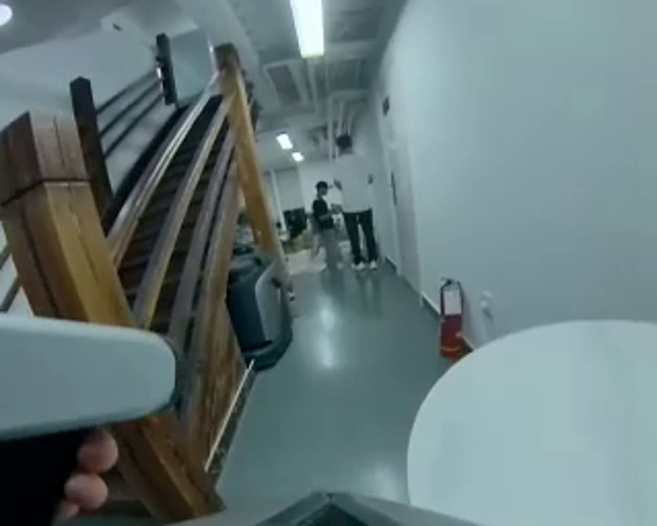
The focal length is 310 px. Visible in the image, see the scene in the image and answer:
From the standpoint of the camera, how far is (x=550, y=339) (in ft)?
1.187

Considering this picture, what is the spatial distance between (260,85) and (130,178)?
1.697 meters

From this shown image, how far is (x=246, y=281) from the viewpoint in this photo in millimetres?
1936

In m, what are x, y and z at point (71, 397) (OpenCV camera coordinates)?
(-0.068, 0.030, 0.063)

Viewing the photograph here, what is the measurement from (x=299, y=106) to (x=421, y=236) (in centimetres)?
276.7

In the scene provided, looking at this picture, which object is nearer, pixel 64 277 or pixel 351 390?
pixel 64 277

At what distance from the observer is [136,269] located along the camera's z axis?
6.140 feet

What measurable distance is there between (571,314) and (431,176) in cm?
143.7

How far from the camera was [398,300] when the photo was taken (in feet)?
9.523

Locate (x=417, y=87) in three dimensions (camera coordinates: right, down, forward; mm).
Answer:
(564, -1182, 2000)

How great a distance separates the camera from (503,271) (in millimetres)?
1222

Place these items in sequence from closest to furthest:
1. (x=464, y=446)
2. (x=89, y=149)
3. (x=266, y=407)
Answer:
(x=464, y=446) < (x=266, y=407) < (x=89, y=149)

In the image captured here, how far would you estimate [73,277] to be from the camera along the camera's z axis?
1.807 feet

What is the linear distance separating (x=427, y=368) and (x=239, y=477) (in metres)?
1.208

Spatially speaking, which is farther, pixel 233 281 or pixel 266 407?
pixel 233 281

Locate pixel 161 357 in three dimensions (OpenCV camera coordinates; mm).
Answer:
(-51, 27, 85)

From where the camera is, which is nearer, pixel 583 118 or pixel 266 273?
pixel 583 118

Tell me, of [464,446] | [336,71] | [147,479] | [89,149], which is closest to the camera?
[464,446]

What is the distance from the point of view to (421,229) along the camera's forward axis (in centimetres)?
250.5

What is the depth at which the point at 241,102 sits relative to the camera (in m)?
2.464

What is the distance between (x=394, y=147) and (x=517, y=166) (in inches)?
80.95

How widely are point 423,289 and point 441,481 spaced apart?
8.474ft

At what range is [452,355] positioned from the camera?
1.739m
